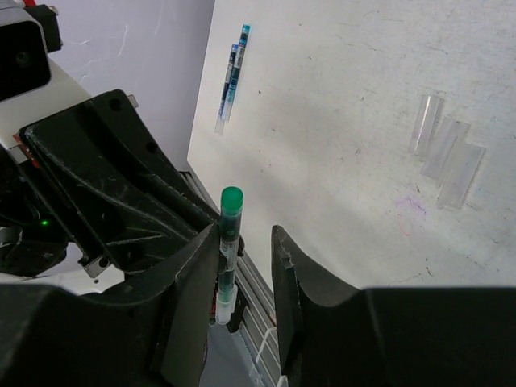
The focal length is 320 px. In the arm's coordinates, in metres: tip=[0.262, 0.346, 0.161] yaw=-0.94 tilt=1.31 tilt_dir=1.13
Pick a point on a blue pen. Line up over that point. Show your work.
Blue pen: pixel (230, 97)
Spot straight below the gripper: (244, 233)
Error right in the picture: about -0.301 m
Error up in the picture: about 0.216 m
Picture right, in the arm's axes = (cos(yaw), sin(yaw)) = (cos(-0.94), sin(-0.94)) = (0.590, -0.808)
Picture up, in the arm's axes = (-sin(yaw), cos(yaw)) = (0.808, 0.590)
Move = error right * picture right + error up * picture up = -0.301 * (0.590, -0.808) + 0.216 * (0.808, 0.590) = (-0.003, 0.371) m
Target = tip + move = (0.262, 0.346) + (-0.003, 0.371) = (0.259, 0.717) m
Distance to move = sqrt((-0.003)^2 + 0.371^2) = 0.371 m
Lined up before moving (within 0.02 m)? 0.371 >= 0.02, so no
